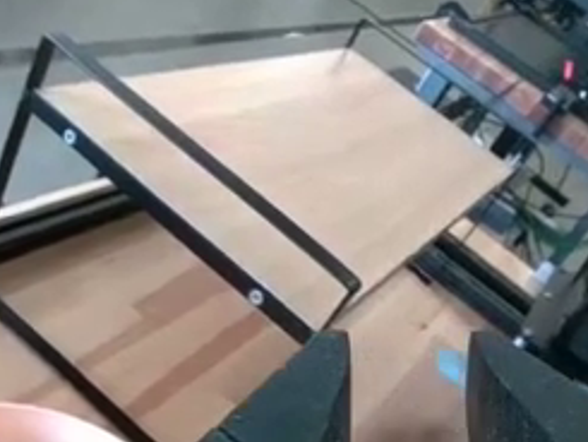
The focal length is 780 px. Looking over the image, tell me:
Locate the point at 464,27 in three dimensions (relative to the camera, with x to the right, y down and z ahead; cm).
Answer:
(41.9, -47.2, 188.2)

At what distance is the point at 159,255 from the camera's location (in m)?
0.61

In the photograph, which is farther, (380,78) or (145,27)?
(145,27)

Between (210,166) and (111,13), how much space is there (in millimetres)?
3066

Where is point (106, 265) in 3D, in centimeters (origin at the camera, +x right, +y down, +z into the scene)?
(-13.4, 3.2, 57.0)

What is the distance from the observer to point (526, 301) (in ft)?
2.66

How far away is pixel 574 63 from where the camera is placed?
2021 mm

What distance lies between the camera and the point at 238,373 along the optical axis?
54.3 centimetres

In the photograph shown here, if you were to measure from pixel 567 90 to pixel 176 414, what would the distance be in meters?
1.63

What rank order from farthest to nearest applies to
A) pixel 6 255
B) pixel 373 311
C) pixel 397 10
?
1. pixel 397 10
2. pixel 373 311
3. pixel 6 255

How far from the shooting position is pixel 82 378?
1.562 ft

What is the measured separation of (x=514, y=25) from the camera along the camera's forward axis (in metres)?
2.28

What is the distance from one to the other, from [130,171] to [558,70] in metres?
1.83

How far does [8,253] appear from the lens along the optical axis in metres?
0.52

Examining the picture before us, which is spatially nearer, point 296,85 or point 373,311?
point 296,85

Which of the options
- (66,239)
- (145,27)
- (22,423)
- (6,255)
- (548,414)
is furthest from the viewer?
(145,27)

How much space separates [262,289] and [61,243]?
0.792ft

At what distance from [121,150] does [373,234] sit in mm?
156

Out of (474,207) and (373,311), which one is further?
(373,311)

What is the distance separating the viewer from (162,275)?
58.9 cm

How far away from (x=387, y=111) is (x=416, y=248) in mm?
211

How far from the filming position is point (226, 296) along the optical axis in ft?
1.99

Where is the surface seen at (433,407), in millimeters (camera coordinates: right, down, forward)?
(113, 150, 617)
